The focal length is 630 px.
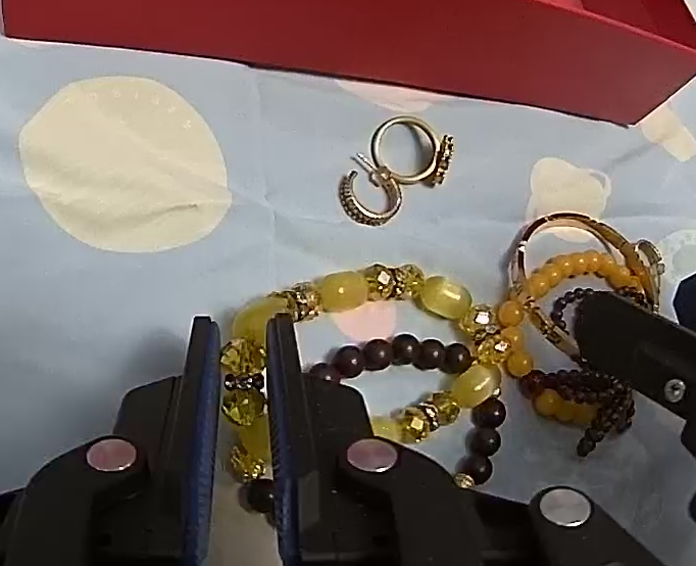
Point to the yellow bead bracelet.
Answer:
(347, 298)

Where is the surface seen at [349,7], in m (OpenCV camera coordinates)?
(0.002, -0.072, 0.155)

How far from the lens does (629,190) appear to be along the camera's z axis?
22.5 centimetres

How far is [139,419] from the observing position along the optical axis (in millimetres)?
88

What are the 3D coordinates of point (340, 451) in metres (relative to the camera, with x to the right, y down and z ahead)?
(-0.001, 0.023, 0.084)

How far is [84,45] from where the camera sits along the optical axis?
15.1cm

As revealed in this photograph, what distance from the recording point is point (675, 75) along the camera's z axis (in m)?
0.206

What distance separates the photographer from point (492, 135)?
0.203 m

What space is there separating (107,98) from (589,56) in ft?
0.499

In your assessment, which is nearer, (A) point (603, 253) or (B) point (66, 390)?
(B) point (66, 390)

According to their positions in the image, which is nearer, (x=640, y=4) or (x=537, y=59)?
(x=537, y=59)

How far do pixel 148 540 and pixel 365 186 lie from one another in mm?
126

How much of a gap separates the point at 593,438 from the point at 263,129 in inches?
5.20

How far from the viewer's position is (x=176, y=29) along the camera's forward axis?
0.500 ft

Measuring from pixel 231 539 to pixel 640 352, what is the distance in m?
0.100

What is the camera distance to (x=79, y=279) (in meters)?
0.135

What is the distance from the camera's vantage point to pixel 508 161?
0.663 feet
